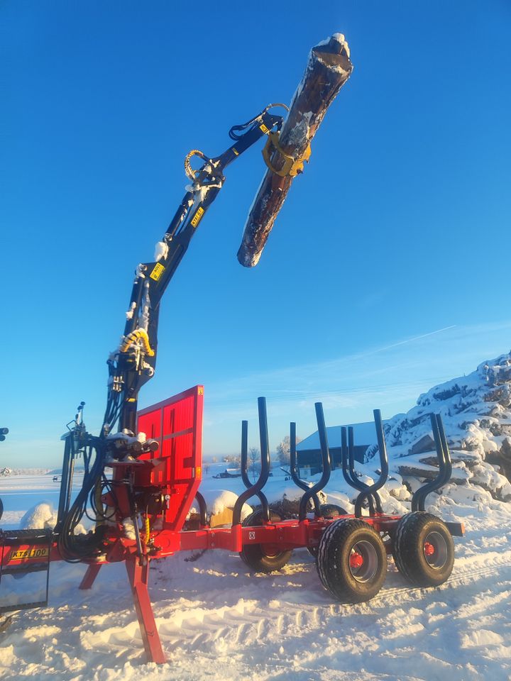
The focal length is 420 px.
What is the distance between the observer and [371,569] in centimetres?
536

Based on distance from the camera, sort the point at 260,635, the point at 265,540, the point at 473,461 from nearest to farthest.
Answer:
1. the point at 260,635
2. the point at 265,540
3. the point at 473,461

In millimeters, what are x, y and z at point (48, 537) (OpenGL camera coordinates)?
(-2096, -1995, -4277)

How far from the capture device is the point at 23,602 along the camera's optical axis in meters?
5.24

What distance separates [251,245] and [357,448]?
2925 centimetres

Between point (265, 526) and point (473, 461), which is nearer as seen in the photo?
point (265, 526)

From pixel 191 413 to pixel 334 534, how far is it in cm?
241

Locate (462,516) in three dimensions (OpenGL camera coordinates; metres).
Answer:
(5.49, -4.68, -11.20)

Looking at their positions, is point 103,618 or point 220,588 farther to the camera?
point 220,588

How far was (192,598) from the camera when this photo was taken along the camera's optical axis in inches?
208

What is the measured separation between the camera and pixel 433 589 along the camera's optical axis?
5.57m

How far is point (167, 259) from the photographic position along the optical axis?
238 inches

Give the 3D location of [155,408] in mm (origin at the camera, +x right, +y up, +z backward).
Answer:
(-1342, -915, -5641)

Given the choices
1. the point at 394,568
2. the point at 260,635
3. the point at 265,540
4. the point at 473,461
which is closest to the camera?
the point at 260,635

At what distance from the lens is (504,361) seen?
59.9 ft

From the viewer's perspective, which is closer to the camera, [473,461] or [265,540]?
[265,540]

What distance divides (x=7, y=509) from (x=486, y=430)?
17576 mm

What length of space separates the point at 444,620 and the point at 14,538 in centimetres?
445

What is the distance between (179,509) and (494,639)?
3.18 m

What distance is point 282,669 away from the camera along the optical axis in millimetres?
3395

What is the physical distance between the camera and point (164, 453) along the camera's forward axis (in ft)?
17.1

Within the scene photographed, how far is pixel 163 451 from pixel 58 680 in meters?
2.38

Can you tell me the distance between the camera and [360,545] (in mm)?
5461
